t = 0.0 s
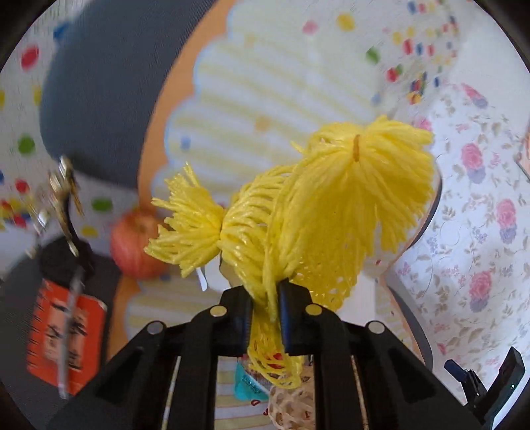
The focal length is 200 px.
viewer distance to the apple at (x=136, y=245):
18.3 cm
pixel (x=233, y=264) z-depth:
10.6 cm
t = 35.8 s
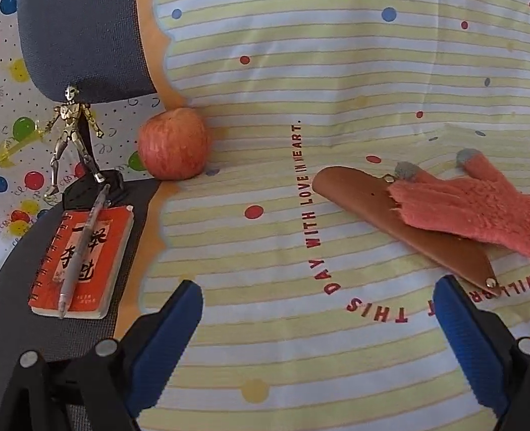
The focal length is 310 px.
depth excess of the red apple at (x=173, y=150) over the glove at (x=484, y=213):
9.1 cm
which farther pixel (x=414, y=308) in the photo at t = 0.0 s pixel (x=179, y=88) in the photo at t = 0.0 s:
pixel (x=414, y=308) in the photo at t = 0.0 s
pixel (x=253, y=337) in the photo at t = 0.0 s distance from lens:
10.3 cm
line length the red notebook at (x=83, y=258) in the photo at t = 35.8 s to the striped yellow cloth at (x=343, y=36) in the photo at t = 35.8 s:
29.2 cm
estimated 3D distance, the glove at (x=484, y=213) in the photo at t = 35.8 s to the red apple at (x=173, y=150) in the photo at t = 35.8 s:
26.0 cm
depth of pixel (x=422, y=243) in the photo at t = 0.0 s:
60.6 cm
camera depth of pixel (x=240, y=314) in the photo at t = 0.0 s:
7.8 cm
